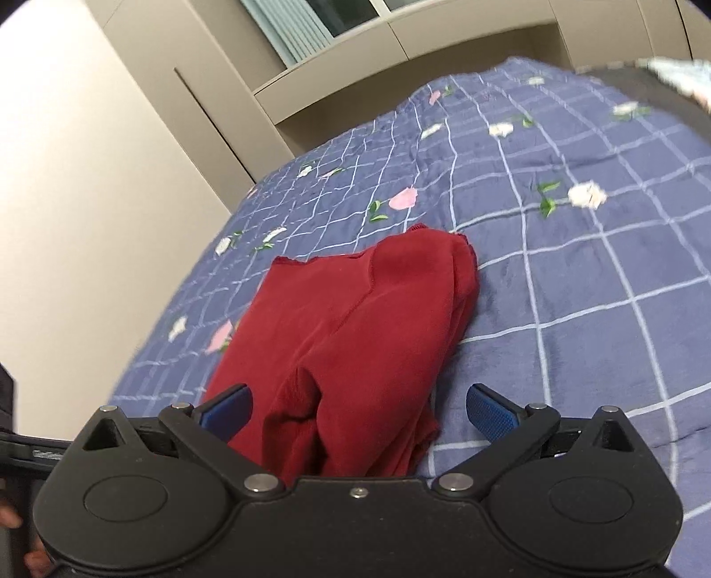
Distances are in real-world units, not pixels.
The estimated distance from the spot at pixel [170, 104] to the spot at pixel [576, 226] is 1.894 metres.
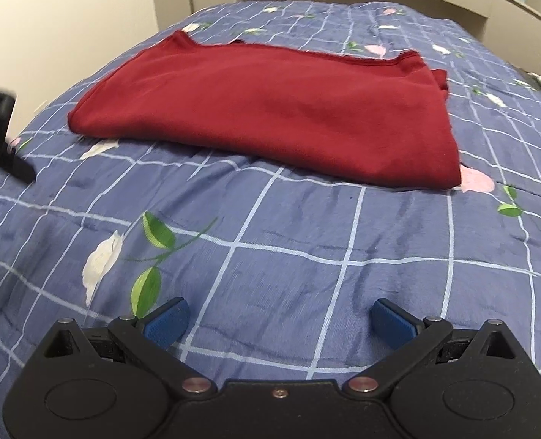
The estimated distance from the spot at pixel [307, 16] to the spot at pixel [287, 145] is 0.662 metres.
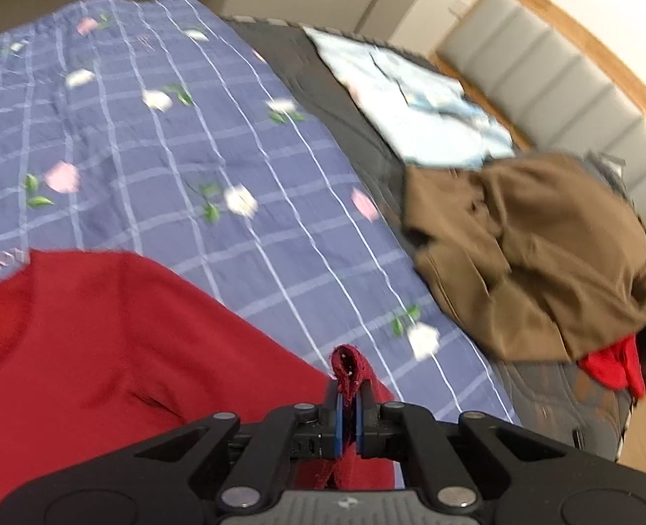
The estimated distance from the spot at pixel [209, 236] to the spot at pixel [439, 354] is 0.301 metres.
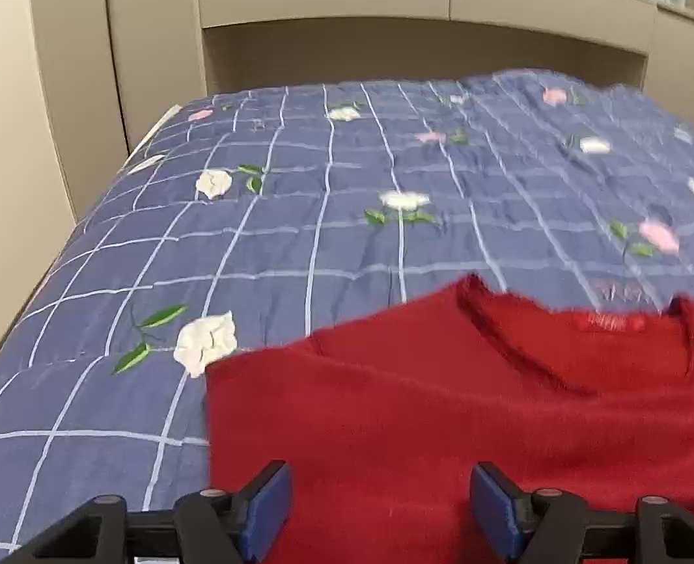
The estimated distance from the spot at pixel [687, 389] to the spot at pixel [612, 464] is 0.099 metres.
